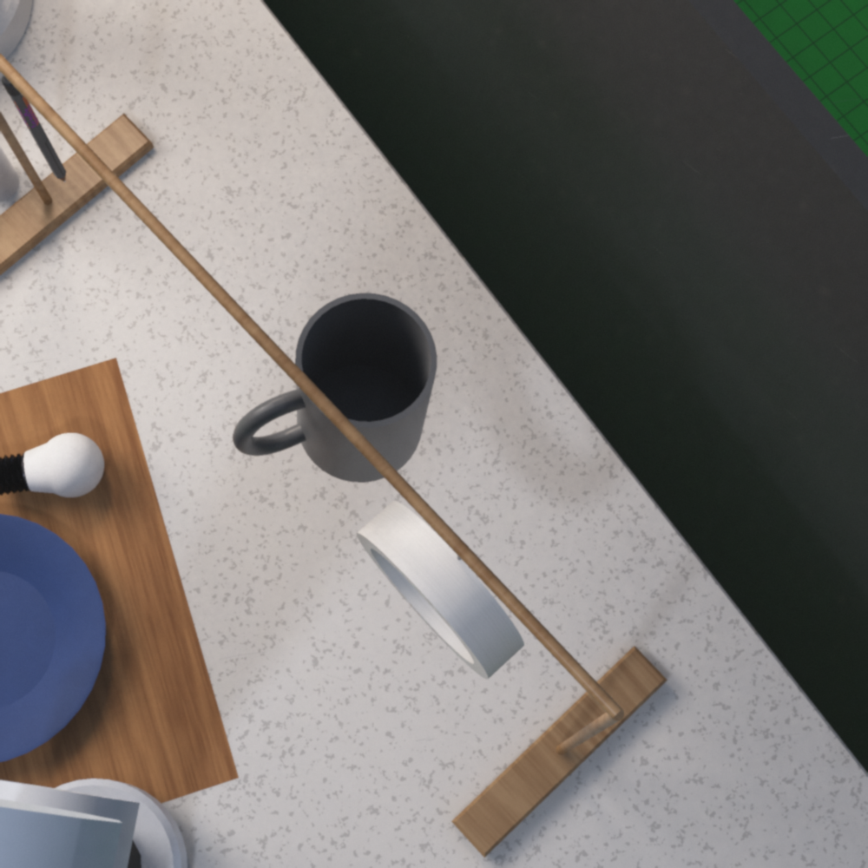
> Compare the depth of the bulb at (55, 467) and the mug at (361, 379). Which is farther?
bulb
> What's the camera depth reading for the pencil at (36, 129)? Measure in millimetres. A rough figure will do. Just the number.
867
> is the spot at (526, 645) closer than 500 mm to the camera
Write 1 for yes and 0 for no.
0
